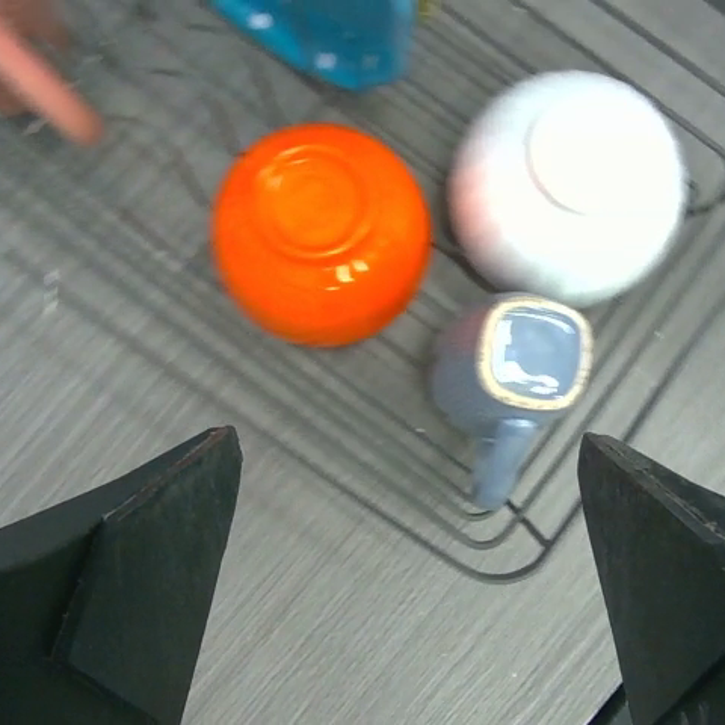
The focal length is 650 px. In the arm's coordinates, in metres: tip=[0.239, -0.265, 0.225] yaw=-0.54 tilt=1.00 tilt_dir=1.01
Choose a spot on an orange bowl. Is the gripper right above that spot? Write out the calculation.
Orange bowl: pixel (322, 231)
Going straight down, the gripper lands at: (397, 445)
Offset right in the picture ≈ -0.034 m
Offset up in the picture ≈ 0.093 m
Picture right, in the arm's axes = (cos(yaw), sin(yaw)) = (cos(-0.54), sin(-0.54)) = (0.858, -0.514)
Picture up, in the arm's axes = (-sin(yaw), cos(yaw)) = (0.514, 0.858)
Move = offset right × picture right + offset up × picture up = -0.034 × (0.858, -0.514) + 0.093 × (0.514, 0.858) = (0.019, 0.097) m
Goal = tip + move = (0.239, -0.265) + (0.019, 0.097) = (0.258, -0.168) m
Length of the move = √(0.019² + 0.097²) = 0.099 m
Lined up (within 0.02 m)? 0.099 ≥ 0.02, so no
